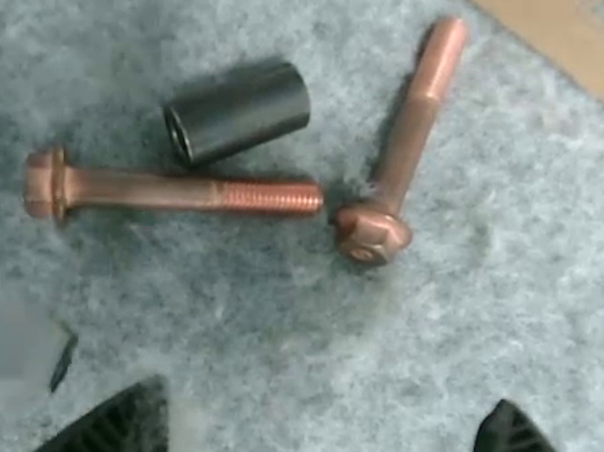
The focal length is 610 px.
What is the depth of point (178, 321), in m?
0.156
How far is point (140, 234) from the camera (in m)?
0.157
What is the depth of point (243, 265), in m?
0.160
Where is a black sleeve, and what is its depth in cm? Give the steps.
Location: (240, 111)
Endpoints: (170, 136), (305, 85)
Apparent size = √((305 - 170)² + (136 - 85)²) = 144 px
True size ≈ 3.6 cm
Depth = focal length · true size / apparent size = 610 · 3.6 / 144 = 15.2 cm
